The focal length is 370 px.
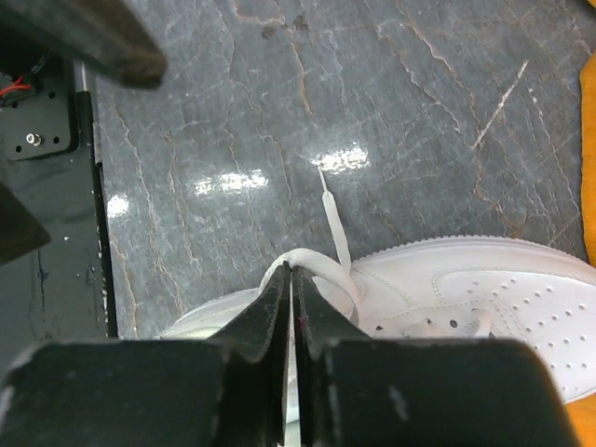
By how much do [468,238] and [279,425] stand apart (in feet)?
0.647

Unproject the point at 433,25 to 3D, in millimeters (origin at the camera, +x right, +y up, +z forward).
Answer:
(97, 140, 254)

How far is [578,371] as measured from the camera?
180 millimetres

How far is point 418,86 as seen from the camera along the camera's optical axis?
0.255 m

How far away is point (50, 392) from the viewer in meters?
0.031

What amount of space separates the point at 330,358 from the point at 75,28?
4.9 cm

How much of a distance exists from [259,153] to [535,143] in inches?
7.51

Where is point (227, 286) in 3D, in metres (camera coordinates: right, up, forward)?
(-0.053, -0.048, 0.281)

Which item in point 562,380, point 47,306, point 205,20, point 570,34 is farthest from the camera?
point 47,306

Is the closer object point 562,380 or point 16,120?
point 562,380

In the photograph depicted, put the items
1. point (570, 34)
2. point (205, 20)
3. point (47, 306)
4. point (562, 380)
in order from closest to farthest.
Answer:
point (562, 380), point (570, 34), point (205, 20), point (47, 306)

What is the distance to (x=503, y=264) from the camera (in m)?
0.201

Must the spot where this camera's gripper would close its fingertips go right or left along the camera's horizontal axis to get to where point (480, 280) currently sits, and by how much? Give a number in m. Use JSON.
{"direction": "right", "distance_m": 0.101}

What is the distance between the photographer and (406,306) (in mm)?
185

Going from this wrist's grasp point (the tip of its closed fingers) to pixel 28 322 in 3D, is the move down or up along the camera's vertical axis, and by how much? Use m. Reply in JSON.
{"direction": "down", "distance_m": 0.066}

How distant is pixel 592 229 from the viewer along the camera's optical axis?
220mm

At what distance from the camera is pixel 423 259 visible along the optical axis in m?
0.215

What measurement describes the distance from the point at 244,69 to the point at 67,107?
0.518 ft

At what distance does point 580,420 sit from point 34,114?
467 millimetres

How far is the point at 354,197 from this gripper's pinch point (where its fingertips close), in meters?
0.128

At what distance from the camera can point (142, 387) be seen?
0.031 meters

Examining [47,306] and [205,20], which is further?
[47,306]

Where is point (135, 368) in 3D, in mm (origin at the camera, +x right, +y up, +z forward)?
(-14, -13, 32)

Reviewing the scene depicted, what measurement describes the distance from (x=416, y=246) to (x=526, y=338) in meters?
0.077

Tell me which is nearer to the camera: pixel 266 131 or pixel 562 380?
pixel 562 380

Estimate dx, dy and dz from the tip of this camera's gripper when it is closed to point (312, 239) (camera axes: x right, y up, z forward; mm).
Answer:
(14, 9, 119)

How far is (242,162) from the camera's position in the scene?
282 mm
